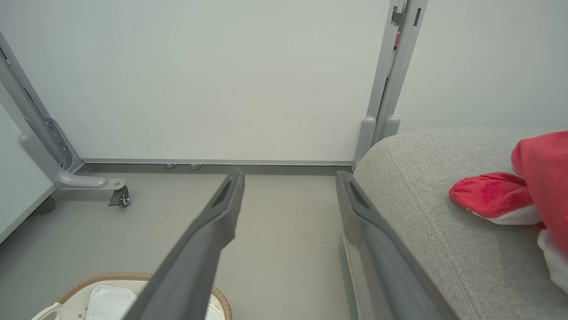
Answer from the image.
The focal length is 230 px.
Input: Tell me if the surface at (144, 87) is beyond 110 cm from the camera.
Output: nope
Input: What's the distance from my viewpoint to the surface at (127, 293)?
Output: I'd estimate 39.4 cm.
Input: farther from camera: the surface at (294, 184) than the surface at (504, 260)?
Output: yep
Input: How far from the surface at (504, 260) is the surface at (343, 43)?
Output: I get 49.7 cm.
